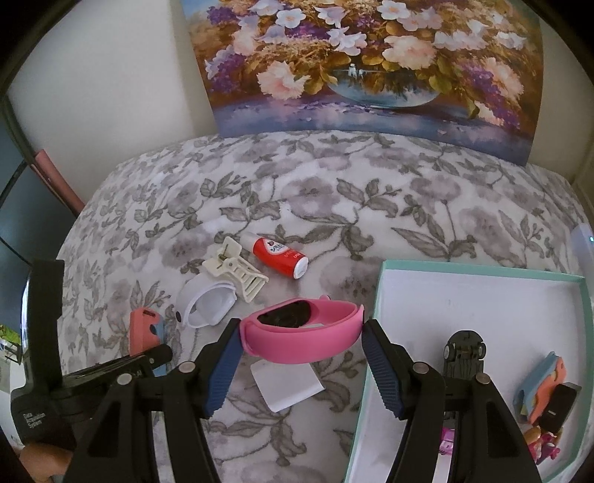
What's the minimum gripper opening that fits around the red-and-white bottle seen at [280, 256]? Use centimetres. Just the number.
2.4
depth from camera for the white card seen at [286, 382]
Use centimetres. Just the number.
14.6
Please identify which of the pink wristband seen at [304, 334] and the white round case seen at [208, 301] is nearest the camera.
pink wristband
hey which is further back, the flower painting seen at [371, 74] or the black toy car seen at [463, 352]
flower painting
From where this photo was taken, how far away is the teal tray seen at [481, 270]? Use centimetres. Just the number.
15.5
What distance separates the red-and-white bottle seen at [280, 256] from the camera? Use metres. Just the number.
0.205
